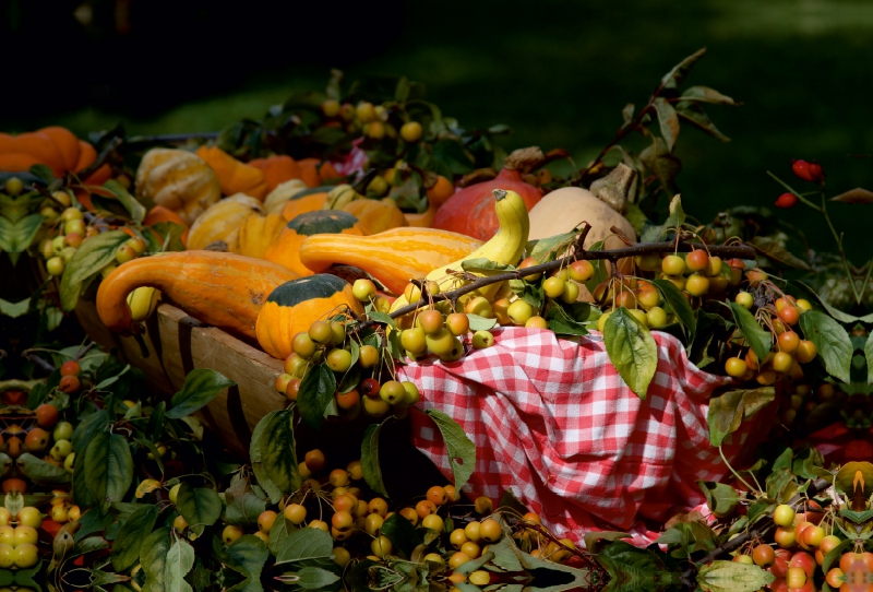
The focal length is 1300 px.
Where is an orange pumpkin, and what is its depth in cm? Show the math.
Pixel: (306, 229)
Edges: (266, 259), (350, 214)
Size in the image = √((350 − 266)² + (259 − 214)²) = 95 px
Real size ≈ 11.6 cm
Depth = focal length × real size / size in the image = 1300 × 11.6 / 95 = 158.7 cm
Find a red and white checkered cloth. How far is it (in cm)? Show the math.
Pixel: (578, 429)
Edges: (402, 377), (749, 449)
Size in the image = √((749 − 402)² + (449 − 377)²) = 354 px
Real size ≈ 35.8 cm
Depth = focal length × real size / size in the image = 1300 × 35.8 / 354 = 131.5 cm
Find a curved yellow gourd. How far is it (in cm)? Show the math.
Pixel: (490, 249)
Edges: (392, 310), (526, 211)
Size in the image = √((526 − 392)² + (310 − 211)²) = 167 px
Real size ≈ 17.7 cm
Depth = focal length × real size / size in the image = 1300 × 17.7 / 167 = 137.8 cm
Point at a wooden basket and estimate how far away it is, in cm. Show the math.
Pixel: (193, 353)
Edges: (80, 300), (280, 407)
Size in the image = √((280 − 80)² + (407 − 300)²) = 227 px
Real size ≈ 25.3 cm
Depth = focal length × real size / size in the image = 1300 × 25.3 / 227 = 144.9 cm
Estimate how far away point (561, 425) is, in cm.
130.7
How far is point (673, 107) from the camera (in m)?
1.669
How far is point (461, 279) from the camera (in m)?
1.348
